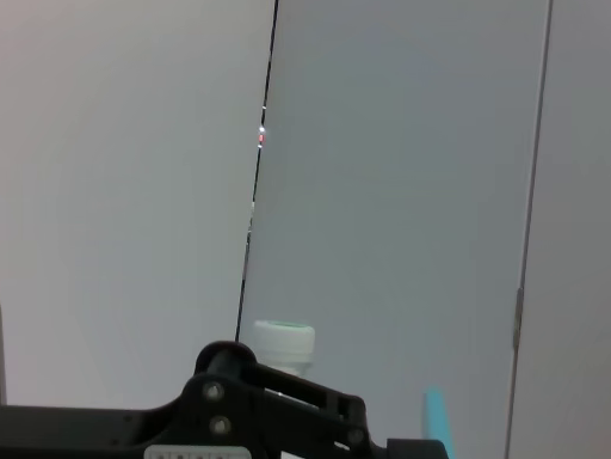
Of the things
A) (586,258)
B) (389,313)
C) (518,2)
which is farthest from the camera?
(389,313)

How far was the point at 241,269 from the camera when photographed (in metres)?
0.875

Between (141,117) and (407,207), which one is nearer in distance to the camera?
(407,207)

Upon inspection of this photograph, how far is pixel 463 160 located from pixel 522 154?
6.0 cm

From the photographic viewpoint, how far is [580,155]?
53.5cm

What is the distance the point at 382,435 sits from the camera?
662mm

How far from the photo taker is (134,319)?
2.624 ft

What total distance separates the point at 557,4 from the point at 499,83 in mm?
74

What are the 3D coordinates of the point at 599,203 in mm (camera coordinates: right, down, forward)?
(210, -18, 518)

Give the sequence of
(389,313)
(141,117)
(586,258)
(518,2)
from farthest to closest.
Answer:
(141,117) > (389,313) > (518,2) > (586,258)

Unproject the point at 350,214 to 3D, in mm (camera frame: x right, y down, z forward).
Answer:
(46, -15, 735)

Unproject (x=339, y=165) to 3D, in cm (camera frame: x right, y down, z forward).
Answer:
(3.6, -6.7, 75.8)

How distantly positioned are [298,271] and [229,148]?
177mm

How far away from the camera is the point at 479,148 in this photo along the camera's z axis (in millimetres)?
612

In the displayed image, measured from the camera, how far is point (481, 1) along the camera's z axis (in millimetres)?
630

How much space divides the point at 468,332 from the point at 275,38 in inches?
18.18

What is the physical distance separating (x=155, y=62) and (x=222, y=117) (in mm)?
99

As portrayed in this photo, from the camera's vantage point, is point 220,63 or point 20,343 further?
point 220,63

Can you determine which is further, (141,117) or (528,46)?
(141,117)

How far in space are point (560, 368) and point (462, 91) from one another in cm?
25.1

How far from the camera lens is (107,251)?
2.557 feet

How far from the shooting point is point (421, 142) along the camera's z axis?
0.666m

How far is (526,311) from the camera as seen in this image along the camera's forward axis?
556 mm
